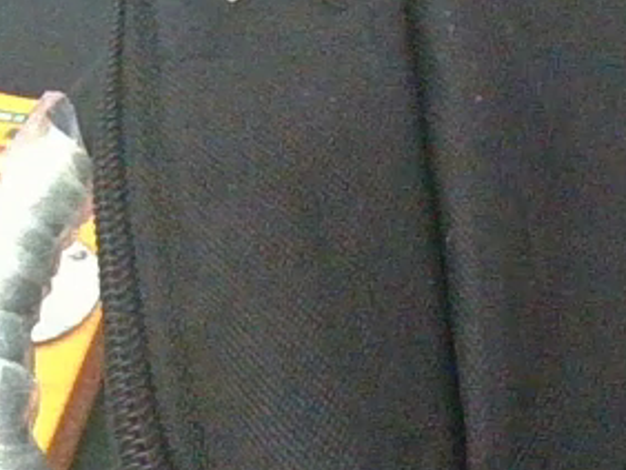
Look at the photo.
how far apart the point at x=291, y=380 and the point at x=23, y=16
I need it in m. approximately 0.447 m
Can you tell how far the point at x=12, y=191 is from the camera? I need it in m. approximately 0.200 m
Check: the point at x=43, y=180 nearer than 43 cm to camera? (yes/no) yes
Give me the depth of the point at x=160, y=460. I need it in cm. approximately 11.6 cm
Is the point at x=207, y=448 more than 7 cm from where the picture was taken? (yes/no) yes
